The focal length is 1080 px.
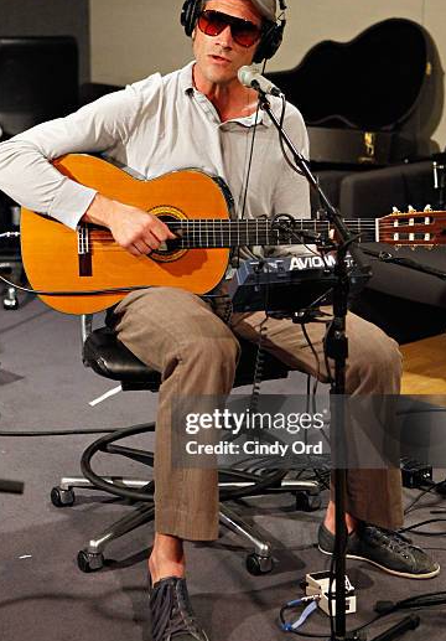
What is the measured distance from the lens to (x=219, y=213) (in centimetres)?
268

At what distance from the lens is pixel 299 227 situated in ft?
8.59

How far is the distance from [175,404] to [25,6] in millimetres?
4860

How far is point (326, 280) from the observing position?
227 cm

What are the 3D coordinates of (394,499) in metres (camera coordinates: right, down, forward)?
(0.41, 0.43, 2.58)

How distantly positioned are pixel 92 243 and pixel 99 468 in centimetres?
87

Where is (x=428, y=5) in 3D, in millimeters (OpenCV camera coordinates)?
(987, -1515, 5171)

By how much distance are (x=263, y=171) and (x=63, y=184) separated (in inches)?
20.6

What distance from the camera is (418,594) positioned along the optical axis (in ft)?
8.37

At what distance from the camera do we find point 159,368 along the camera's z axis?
98.8 inches

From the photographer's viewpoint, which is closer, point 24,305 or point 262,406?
point 262,406

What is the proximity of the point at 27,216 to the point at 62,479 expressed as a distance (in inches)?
30.1

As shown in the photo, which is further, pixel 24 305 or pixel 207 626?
pixel 24 305

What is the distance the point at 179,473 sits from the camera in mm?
2356

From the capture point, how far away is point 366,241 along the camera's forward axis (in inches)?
99.5

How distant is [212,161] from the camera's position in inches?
108

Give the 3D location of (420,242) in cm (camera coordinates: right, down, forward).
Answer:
(47, -18, 254)

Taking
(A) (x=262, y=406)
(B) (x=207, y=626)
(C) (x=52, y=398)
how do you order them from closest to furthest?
(B) (x=207, y=626), (A) (x=262, y=406), (C) (x=52, y=398)

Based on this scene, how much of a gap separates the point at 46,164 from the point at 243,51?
1.85 feet

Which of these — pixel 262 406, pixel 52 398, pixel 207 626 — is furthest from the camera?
pixel 52 398

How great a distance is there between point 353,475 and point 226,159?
86 cm

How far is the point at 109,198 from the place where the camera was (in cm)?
264

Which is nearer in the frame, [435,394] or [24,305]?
[435,394]
